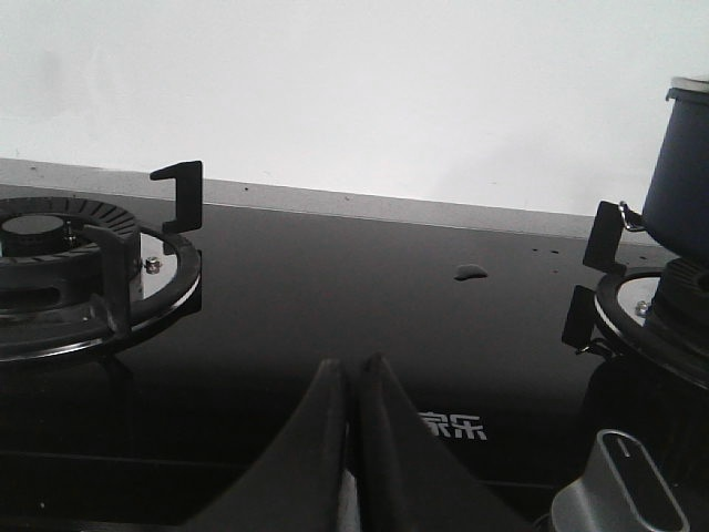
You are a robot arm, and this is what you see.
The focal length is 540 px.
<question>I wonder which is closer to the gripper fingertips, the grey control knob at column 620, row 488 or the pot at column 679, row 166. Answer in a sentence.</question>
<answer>From the fingertips, the nearer of the grey control knob at column 620, row 488 and the pot at column 679, row 166 is the grey control knob.</answer>
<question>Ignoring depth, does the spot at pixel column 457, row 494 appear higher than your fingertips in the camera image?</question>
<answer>No.</answer>
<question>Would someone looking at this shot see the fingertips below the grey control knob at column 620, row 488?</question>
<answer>No.</answer>
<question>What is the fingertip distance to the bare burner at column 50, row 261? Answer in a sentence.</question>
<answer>Right now, the bare burner at column 50, row 261 is 220 millimetres from the gripper tips.</answer>
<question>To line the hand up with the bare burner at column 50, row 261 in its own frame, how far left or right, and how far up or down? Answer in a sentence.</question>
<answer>The sideways and vertical offset from the gripper's axis to the bare burner at column 50, row 261 is 149 millimetres to the left and 32 millimetres down.</answer>
